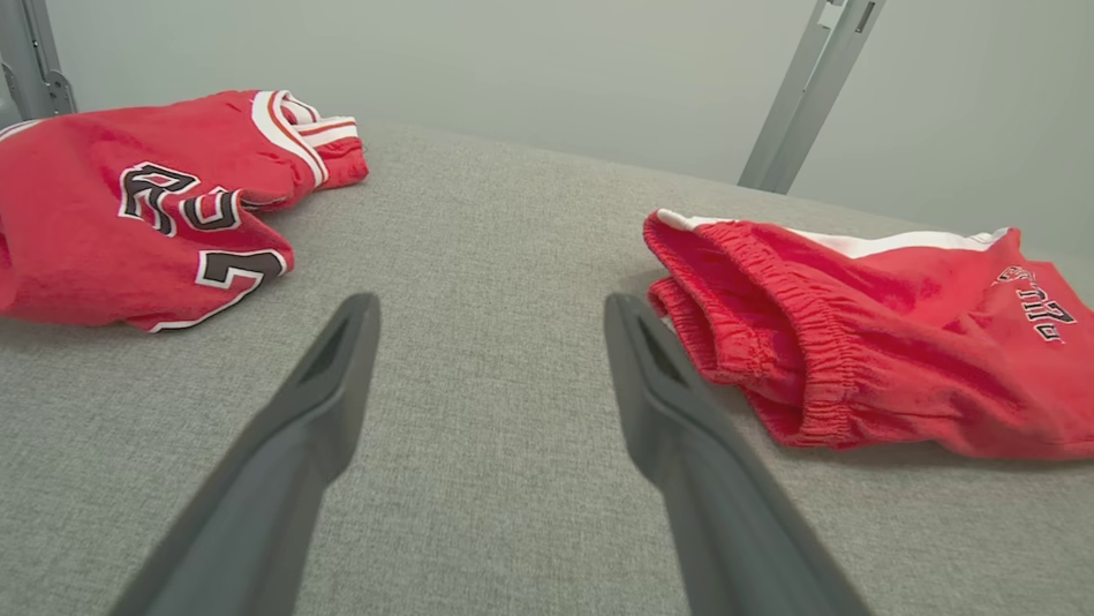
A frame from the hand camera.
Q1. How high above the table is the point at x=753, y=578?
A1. Its height is 132 mm.

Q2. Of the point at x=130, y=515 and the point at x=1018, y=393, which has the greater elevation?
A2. It's the point at x=1018, y=393.

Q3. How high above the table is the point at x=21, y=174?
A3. It's 57 mm up.

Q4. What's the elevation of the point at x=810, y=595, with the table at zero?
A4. It's 135 mm up.

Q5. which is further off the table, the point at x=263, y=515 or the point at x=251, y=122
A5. The point at x=263, y=515 is higher.

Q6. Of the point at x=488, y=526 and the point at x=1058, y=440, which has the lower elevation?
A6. It's the point at x=488, y=526.

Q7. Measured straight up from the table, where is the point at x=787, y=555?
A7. Its height is 134 mm.

